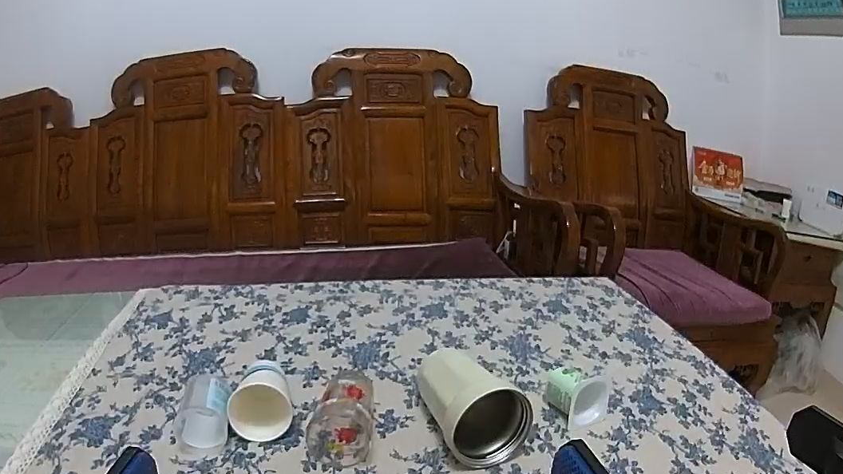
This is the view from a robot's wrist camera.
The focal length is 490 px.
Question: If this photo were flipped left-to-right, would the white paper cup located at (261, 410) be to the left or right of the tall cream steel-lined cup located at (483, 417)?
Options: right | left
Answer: right

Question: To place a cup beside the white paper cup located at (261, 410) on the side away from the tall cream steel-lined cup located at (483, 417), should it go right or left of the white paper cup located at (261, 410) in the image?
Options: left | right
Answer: left

